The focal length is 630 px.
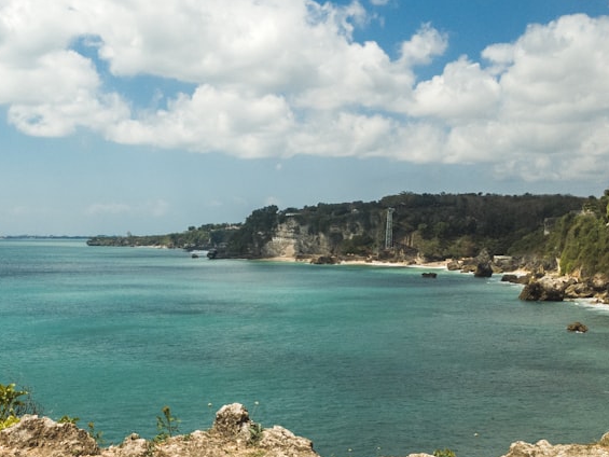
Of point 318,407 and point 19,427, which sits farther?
point 318,407

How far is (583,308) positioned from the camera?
72275mm

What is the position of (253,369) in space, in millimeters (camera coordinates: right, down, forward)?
(-2994, 8294, 36795)

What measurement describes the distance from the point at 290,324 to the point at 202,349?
14325 mm

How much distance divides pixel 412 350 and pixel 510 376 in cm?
887

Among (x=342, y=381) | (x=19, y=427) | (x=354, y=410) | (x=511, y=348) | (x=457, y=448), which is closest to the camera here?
(x=19, y=427)

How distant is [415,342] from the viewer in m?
47.0

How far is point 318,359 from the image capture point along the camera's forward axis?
131 ft

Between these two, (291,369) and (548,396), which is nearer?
(548,396)

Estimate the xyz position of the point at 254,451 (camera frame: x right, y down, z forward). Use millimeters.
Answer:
(-983, 4396, 12326)

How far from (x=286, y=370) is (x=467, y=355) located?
13032 millimetres

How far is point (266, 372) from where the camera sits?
36.0 metres

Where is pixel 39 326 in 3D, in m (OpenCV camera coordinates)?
(-22.72, 8.41, 53.30)

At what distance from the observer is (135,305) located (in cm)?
7132

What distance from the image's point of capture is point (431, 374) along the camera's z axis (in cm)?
3569

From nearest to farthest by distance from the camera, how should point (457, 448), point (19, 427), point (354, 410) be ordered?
point (19, 427) < point (457, 448) < point (354, 410)

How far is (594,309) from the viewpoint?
7104cm

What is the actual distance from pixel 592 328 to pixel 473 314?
12728mm

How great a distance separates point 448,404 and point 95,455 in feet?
68.3

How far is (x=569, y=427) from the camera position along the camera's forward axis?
2568 cm

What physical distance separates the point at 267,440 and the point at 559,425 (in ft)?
57.8

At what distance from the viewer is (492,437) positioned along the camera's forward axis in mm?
24239

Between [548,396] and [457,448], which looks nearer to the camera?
[457,448]
